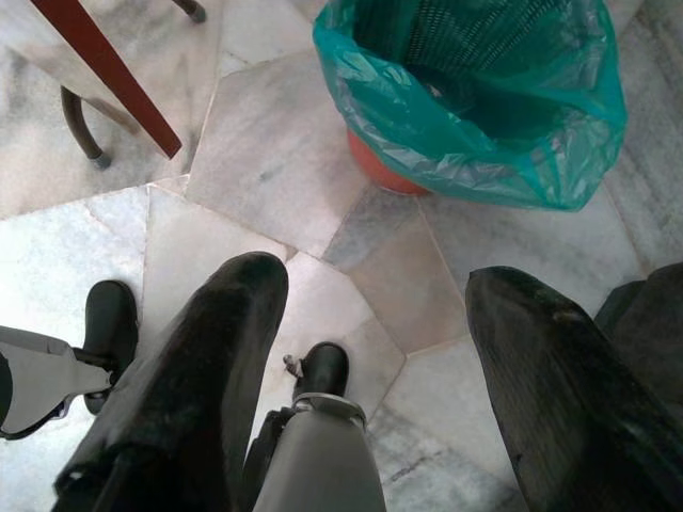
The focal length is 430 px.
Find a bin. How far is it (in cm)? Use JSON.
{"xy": [480, 96], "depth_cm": 58.4}
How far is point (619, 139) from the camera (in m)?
0.372
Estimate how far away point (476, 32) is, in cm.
52.4
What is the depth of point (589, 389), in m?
0.059
